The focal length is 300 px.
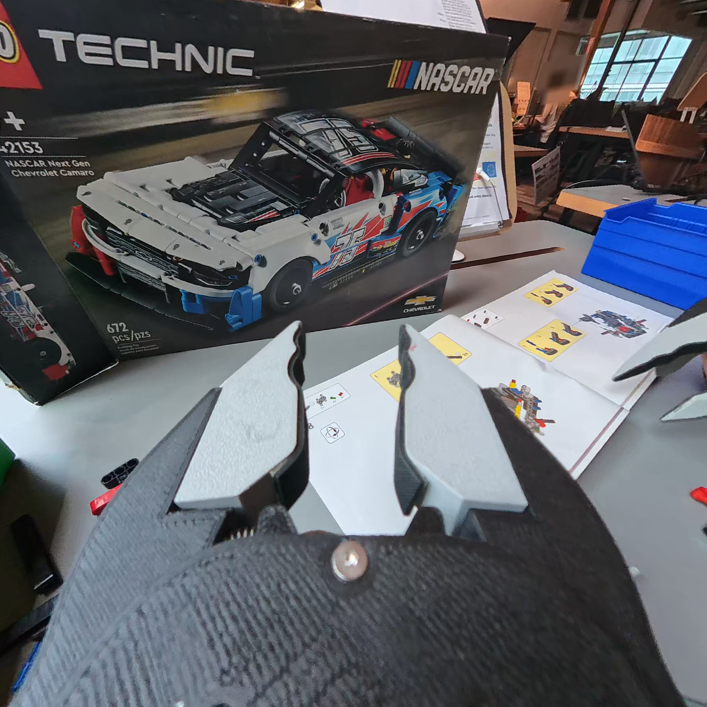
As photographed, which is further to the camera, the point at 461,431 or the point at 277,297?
the point at 277,297

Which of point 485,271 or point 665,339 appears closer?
point 665,339

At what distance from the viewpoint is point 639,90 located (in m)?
4.576

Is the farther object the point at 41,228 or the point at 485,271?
the point at 485,271

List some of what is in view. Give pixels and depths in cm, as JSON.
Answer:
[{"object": "open instruction booklet", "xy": [566, 367], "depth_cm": 32.4}, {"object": "blue bin", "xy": [650, 245], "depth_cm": 43.7}]

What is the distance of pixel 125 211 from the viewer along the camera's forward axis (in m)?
0.233

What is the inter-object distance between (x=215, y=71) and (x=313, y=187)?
9.7 cm

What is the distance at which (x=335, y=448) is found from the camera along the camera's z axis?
0.786ft

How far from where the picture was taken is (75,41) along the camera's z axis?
175mm

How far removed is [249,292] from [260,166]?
0.375ft

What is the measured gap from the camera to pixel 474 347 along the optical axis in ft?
1.084

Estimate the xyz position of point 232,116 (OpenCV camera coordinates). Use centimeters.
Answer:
(-9.0, -17.5, 22.0)

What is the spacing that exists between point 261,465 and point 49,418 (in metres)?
0.299

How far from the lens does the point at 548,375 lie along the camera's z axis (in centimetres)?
29.8

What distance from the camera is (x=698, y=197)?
697mm

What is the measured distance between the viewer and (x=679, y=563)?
0.188 m

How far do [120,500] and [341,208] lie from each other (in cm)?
28.5

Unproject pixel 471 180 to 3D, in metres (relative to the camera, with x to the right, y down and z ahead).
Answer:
(0.122, -0.179, 0.307)
